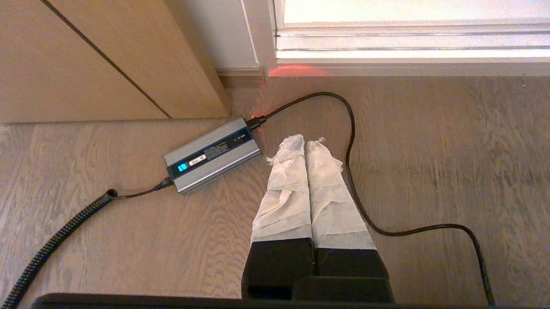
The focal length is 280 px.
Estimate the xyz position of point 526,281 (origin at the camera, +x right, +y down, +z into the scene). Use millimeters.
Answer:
(546, 270, 607)

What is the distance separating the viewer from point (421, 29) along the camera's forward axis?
2.336 feet

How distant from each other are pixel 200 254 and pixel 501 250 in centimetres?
69.6

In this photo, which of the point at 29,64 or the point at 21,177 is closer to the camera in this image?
the point at 29,64

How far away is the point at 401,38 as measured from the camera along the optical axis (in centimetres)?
71.2

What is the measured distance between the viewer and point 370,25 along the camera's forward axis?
0.724 meters

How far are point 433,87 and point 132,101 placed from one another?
0.769 metres

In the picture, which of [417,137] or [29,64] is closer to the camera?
[29,64]

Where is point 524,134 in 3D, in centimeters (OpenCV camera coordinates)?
(62.3, -5.9, 69.3)

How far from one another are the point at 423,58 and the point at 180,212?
0.725m

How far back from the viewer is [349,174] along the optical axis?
69.1 cm

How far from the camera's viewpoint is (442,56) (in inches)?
27.27

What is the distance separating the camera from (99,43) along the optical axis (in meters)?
0.467

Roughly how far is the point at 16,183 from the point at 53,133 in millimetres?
163

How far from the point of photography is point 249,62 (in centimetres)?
71.9

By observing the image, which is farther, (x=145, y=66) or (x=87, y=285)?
(x=87, y=285)

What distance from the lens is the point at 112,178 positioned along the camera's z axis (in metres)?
0.748

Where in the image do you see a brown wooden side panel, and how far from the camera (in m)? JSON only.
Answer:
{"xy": [85, 64], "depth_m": 0.523}
